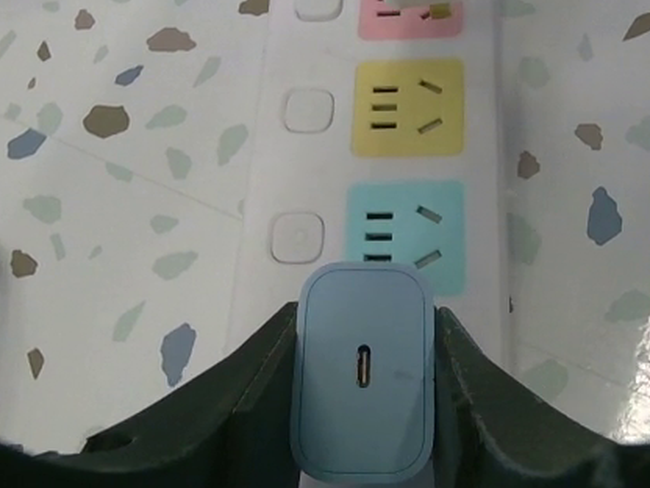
A helper must lay a rope straight from the camera to one object. Which requires the shortest rope, the blue charger at (363, 393) or the white power strip at (307, 172)?
Answer:
The blue charger
Assuming the blue charger at (363, 393) and the white power strip at (307, 172) were identical in real size, which would cover more pixels, the white power strip at (307, 172) or the blue charger at (363, 393)?
Answer:
The blue charger
Cropping in from just one edge, from which edge, bottom or top, would the white power strip at (307, 172) survive longer than the blue charger at (363, 393)?
Answer:
Bottom
